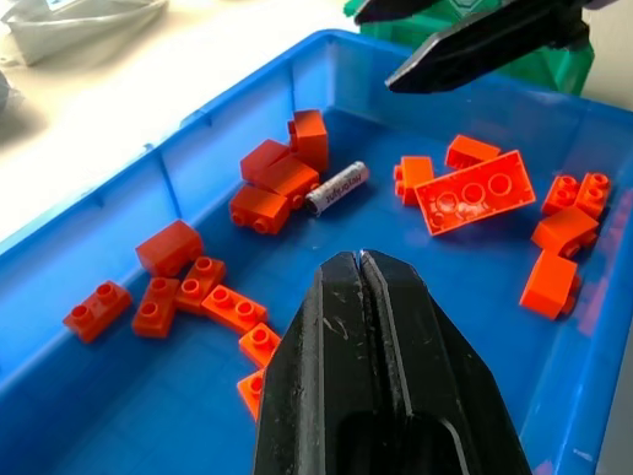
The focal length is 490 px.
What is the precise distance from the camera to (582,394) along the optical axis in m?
0.155

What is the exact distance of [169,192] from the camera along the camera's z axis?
0.266 metres

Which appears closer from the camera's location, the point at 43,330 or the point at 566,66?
the point at 43,330

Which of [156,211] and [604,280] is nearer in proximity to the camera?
[604,280]

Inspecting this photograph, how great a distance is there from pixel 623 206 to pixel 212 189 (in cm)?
22.1

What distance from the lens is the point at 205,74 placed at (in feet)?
1.408

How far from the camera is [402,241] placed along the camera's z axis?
27.6cm

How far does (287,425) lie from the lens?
2.43 inches

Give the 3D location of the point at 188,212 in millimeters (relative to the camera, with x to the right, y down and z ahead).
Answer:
(-75, -14, 283)

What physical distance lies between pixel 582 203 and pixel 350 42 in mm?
180

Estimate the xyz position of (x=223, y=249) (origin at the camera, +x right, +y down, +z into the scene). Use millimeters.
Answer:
(-52, 7, 274)

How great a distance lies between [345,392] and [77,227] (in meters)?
0.204

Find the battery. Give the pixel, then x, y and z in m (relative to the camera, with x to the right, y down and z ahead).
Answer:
[336,188], at (0.012, -0.029, 0.290)

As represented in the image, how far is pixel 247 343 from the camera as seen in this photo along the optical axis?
0.227 metres

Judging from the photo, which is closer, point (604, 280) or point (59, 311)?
point (604, 280)

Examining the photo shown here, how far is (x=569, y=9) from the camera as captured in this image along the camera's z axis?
0.186 m

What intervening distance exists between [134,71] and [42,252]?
27.5 cm

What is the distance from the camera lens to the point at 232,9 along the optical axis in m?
0.525
